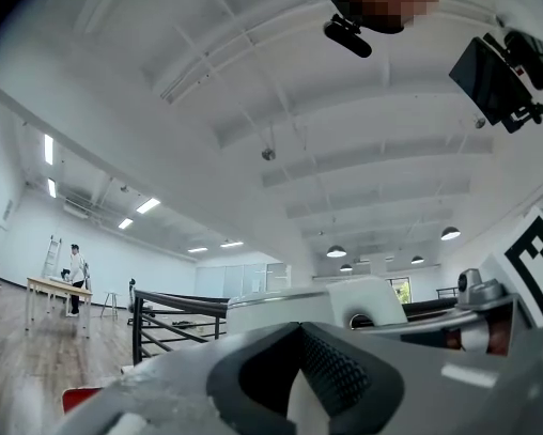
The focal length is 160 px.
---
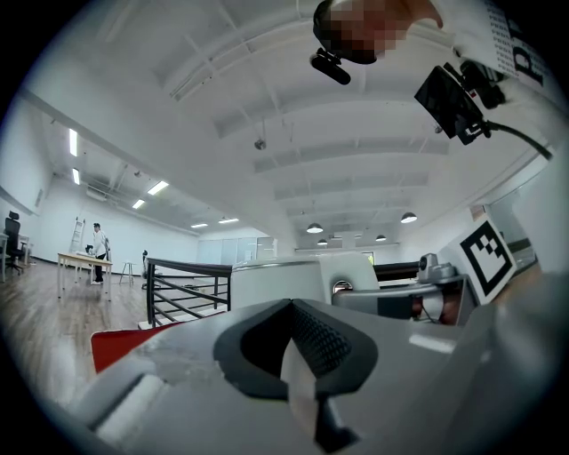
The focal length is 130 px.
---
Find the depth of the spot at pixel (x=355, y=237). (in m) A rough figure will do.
About 6.0 m.

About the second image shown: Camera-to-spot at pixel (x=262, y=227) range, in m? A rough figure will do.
It's 4.0 m away.

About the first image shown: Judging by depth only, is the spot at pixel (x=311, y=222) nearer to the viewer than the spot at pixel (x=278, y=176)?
no

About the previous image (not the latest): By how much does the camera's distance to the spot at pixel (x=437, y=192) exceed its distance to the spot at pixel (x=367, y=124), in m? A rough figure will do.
The spot at pixel (x=437, y=192) is farther by 0.7 m.

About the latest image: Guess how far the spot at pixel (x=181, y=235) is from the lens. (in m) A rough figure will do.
Depth: 5.3 m.

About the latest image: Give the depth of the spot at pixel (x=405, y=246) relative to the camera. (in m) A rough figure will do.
5.0 m from the camera.

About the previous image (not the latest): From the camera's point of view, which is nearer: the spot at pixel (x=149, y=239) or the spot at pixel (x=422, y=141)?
The spot at pixel (x=422, y=141), I think.

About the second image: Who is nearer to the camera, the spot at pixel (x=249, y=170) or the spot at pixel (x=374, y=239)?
Going with the spot at pixel (x=249, y=170).

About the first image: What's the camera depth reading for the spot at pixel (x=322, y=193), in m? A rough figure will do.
About 3.9 m.

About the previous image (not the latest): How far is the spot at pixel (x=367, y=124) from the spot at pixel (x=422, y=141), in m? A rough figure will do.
Around 1.2 m, point to point.

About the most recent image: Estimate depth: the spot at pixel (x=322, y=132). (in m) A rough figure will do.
The spot at pixel (x=322, y=132) sits about 2.4 m away.

